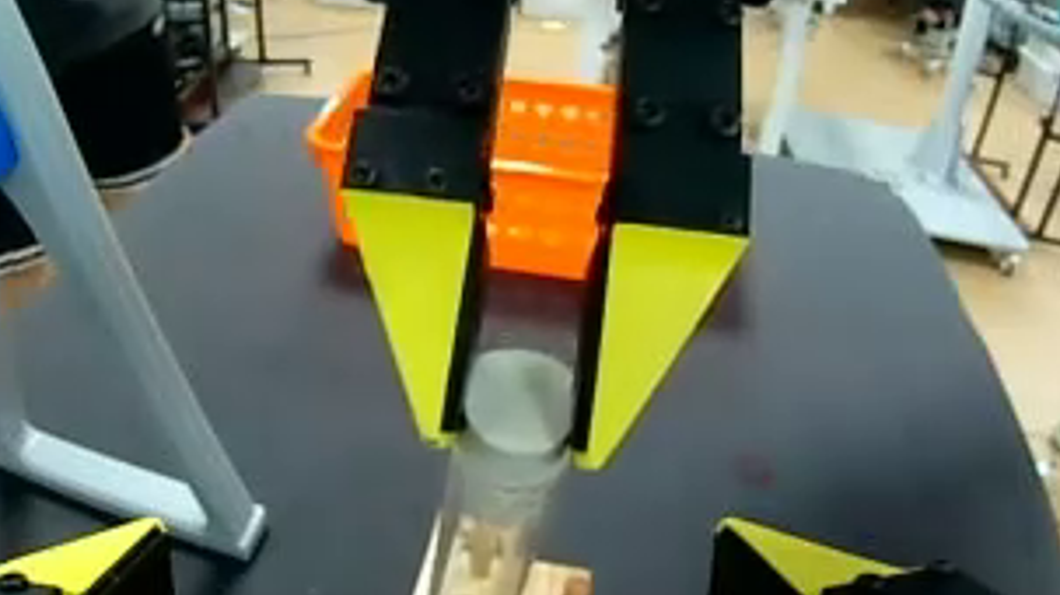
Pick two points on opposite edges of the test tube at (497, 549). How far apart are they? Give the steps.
Actual span: about 1.7 cm
Opposite edges: (438, 538), (535, 557)
Span in pixels = sqrt((535 - 438)^2 + (557 - 538)^2) = 99 px
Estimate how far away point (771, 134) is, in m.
1.763
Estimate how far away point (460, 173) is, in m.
0.107
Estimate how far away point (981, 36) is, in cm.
180.2
